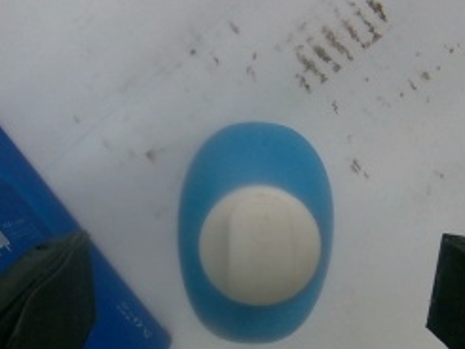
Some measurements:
the white cap at column 260, row 245 z-depth - 11 cm
estimated width of the white cap at column 260, row 245 - 3 cm
